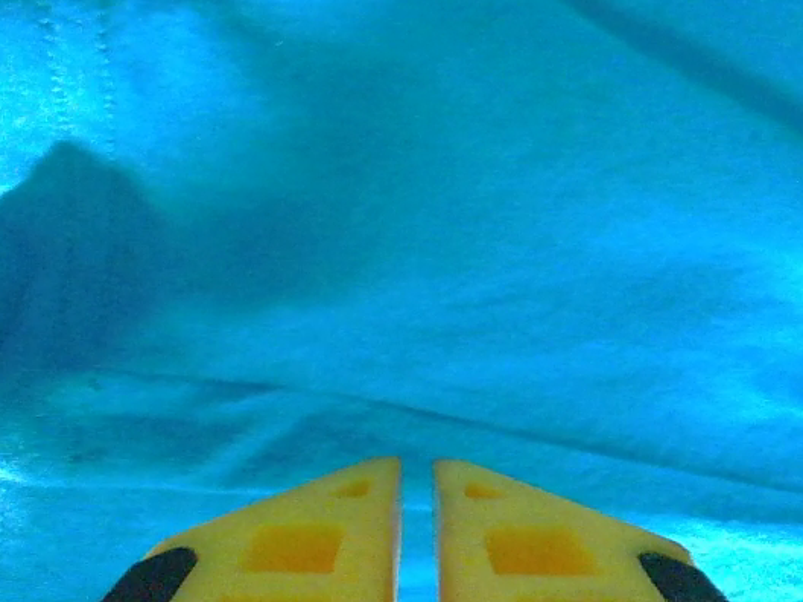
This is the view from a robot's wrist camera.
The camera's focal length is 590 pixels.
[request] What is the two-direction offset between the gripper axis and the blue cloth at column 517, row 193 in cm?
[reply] right 2.1, up 3.2
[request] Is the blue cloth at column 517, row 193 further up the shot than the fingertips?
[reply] yes
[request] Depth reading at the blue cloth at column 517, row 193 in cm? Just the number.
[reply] 12.3
